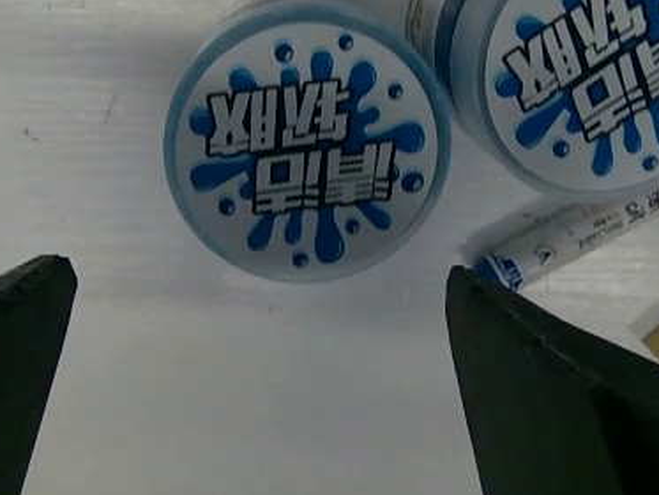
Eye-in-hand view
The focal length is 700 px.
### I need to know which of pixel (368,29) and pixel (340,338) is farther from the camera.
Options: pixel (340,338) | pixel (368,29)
pixel (340,338)

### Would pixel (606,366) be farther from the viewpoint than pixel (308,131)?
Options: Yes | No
No

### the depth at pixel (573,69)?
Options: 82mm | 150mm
150mm

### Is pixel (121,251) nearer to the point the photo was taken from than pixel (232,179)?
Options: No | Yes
No

